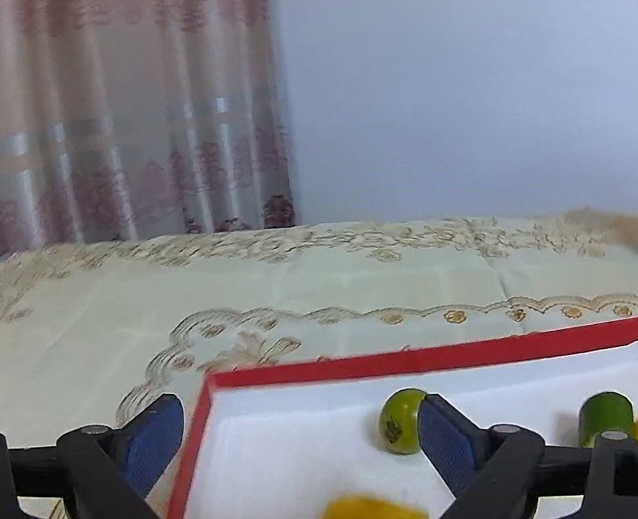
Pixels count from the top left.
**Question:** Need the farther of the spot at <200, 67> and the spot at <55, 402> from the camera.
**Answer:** the spot at <200, 67>

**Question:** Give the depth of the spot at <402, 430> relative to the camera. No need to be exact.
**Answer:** ~25 centimetres

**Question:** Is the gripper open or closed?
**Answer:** It is open.

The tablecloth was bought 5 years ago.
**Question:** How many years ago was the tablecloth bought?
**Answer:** 5 years ago

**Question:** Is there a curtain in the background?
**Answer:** Yes, there is.

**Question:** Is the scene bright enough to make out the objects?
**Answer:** Yes, it is well lit.

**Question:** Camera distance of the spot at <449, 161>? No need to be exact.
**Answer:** ~120 centimetres

